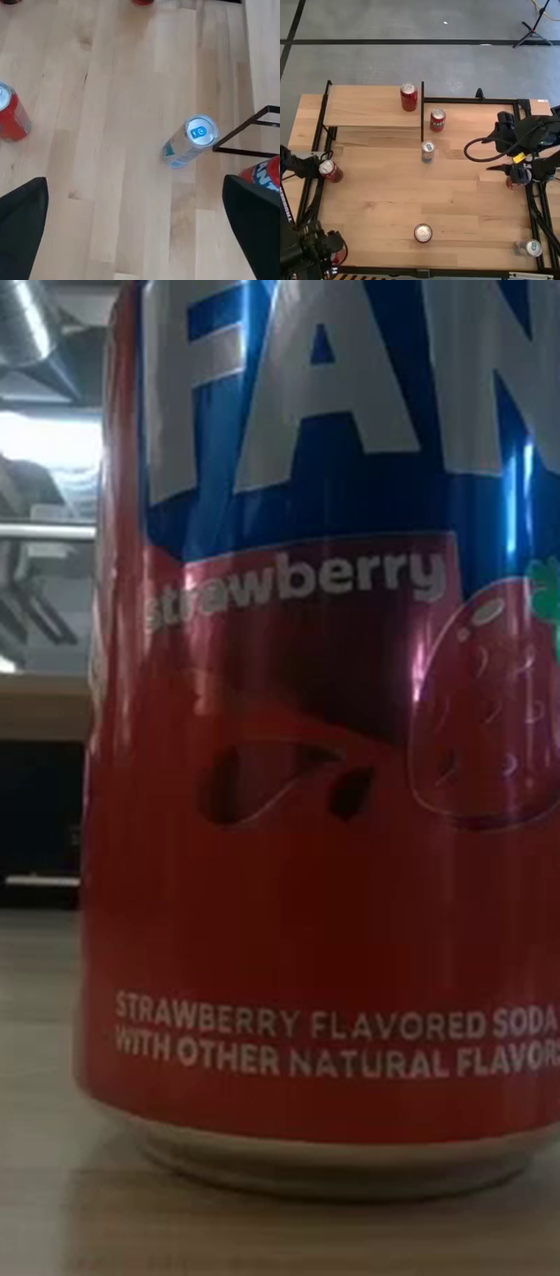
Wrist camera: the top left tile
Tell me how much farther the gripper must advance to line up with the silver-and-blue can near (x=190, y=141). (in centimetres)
28.5 cm
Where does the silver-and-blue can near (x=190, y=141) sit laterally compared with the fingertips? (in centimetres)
right 10.8 cm
